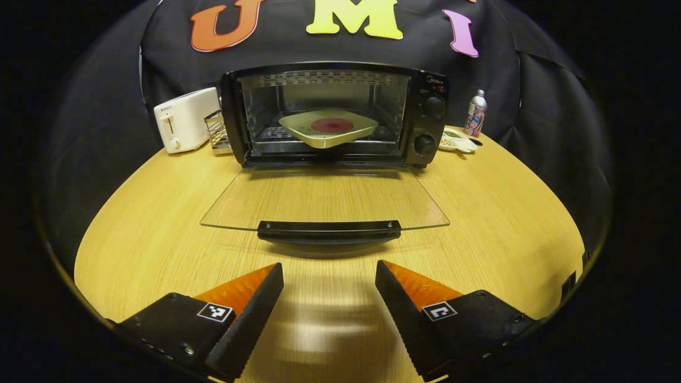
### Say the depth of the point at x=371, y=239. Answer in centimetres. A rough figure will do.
17 cm

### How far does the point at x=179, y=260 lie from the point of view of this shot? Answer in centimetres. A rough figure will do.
16 cm

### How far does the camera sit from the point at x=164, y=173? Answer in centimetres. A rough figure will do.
29 cm

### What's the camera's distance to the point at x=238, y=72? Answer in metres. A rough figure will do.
0.19 m

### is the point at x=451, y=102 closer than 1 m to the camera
Yes

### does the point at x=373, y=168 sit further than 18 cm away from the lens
Yes

